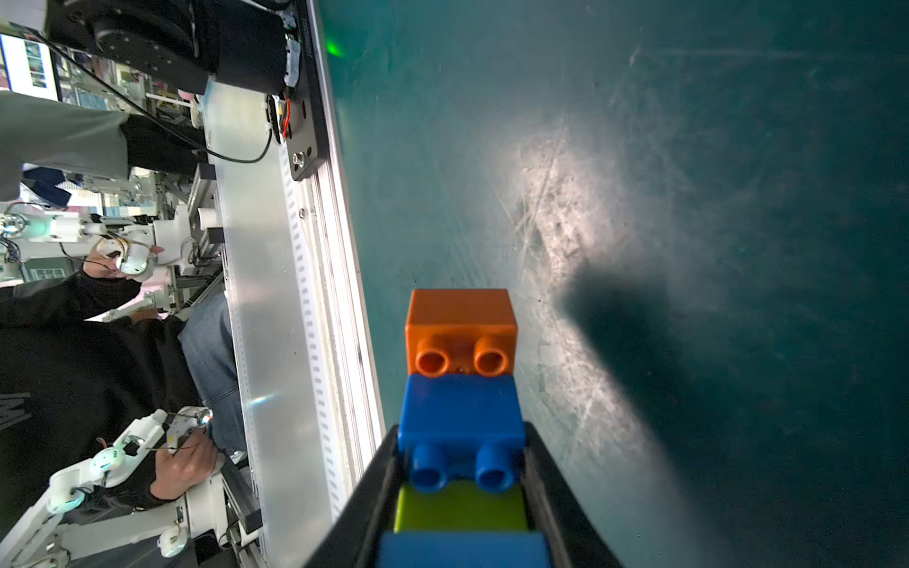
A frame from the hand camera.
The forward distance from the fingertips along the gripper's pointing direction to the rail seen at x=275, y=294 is 290 mm.
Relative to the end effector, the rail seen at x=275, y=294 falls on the left.
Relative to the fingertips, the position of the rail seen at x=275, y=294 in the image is higher.
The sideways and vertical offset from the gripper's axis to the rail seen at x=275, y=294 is 229 mm to the left and 113 mm down.
